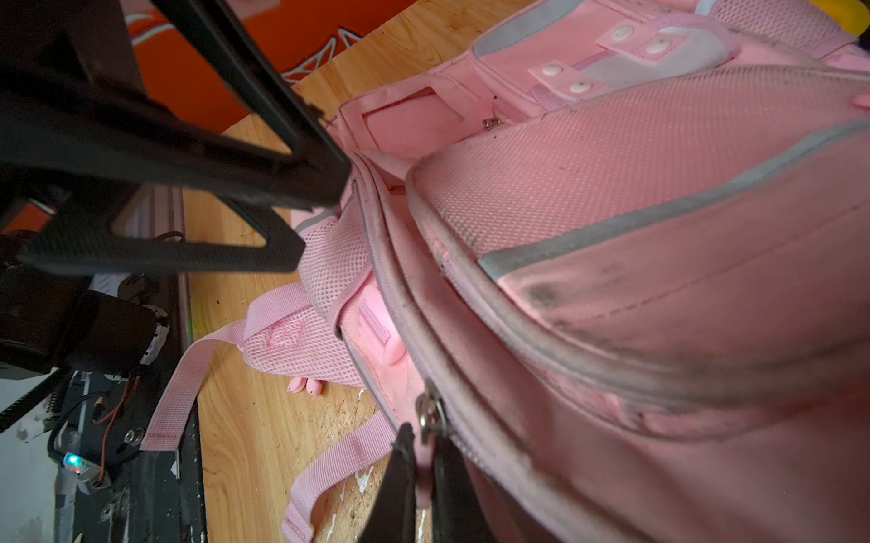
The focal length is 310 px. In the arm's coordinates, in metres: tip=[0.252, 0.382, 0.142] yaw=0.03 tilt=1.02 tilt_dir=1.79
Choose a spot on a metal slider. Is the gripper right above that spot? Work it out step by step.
Metal slider: at (431, 413)
Going straight down, the gripper lands at: (477, 441)
Gap right in the image ≈ 0.005 m (as if seen from straight overhead; perspective puts the point's pixel left of the landing spot)
Gap up in the image ≈ 0.005 m
Image right, in the arm's axes = (cos(yaw), sin(yaw)) = (cos(0.03), sin(0.03)) = (1.000, 0.030)
Image up, in the arm's axes = (-sin(yaw), cos(yaw)) = (-0.030, 1.000)
Move = gap right × image right + gap up × image up = 0.005 × (1.000, 0.030) + 0.005 × (-0.030, 1.000) = (0.005, 0.005) m
New position = tip + move = (0.252, 0.382) + (0.005, 0.005) = (0.257, 0.387) m
Length of the move = √(0.005² + 0.005²) = 0.007 m
Lined up (within 0.02 m)? 0.007 < 0.02, so yes
